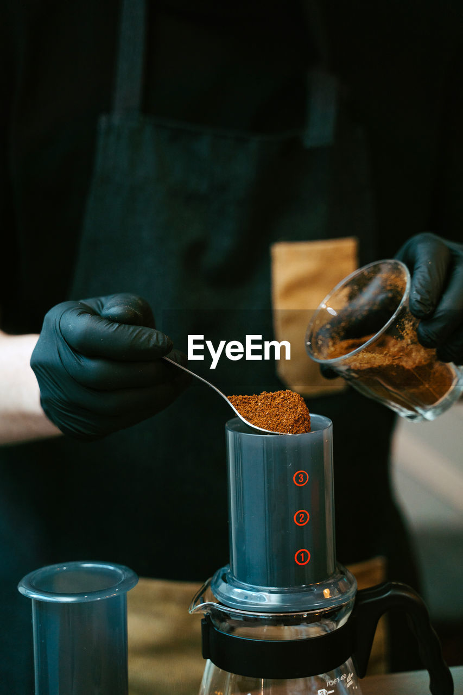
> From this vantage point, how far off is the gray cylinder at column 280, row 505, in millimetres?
584
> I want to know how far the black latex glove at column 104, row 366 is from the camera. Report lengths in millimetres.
636
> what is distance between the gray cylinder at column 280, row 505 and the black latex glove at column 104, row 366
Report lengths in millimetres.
148
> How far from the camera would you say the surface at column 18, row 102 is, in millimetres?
914
